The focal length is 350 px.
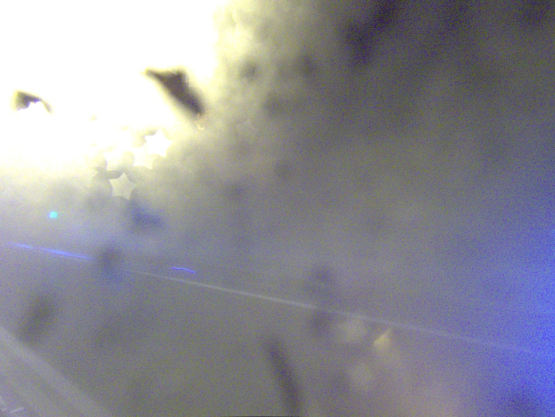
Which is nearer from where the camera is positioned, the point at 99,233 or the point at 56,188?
the point at 99,233

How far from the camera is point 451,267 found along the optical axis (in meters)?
5.66

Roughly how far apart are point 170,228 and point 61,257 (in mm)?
4234

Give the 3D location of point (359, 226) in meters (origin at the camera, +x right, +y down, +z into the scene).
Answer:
(1.59, 0.34, 6.78)

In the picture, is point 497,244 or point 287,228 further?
point 287,228

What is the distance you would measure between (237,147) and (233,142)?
0.27 metres

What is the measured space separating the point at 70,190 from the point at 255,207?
11554mm

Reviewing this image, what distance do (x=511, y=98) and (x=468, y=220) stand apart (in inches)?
72.9

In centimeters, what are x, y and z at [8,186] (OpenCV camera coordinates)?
(-1788, -143, 2224)

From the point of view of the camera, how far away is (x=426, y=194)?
19.7ft

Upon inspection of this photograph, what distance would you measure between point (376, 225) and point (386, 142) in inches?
58.2

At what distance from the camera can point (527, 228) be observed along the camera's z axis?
5.18 meters

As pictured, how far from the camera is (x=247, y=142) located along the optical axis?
27.8ft

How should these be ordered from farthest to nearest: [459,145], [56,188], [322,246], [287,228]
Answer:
[56,188], [287,228], [322,246], [459,145]

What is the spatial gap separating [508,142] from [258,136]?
16.4 feet

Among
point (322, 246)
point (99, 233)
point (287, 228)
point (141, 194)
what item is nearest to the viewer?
point (322, 246)

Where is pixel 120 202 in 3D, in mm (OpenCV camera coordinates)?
(-5904, -209, 12803)

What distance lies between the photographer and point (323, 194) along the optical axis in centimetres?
728

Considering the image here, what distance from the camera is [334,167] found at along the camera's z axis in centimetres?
713

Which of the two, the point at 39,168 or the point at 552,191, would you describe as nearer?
the point at 552,191

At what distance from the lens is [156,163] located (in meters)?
11.1

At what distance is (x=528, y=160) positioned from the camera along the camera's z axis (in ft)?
17.0

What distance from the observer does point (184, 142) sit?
398 inches
